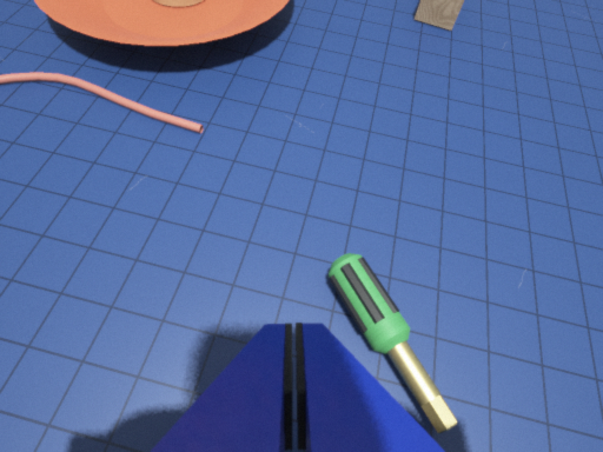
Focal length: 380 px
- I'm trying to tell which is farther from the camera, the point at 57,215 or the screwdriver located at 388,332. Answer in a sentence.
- It's the point at 57,215.
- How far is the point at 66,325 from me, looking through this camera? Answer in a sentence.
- It's roughly 14.7 centimeters from the lens.
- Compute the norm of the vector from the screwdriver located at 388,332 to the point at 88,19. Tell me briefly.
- Estimated: 24.5 centimeters.
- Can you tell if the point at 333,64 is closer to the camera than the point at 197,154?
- No.
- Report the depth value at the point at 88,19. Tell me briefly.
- 22.9 centimeters, roughly.
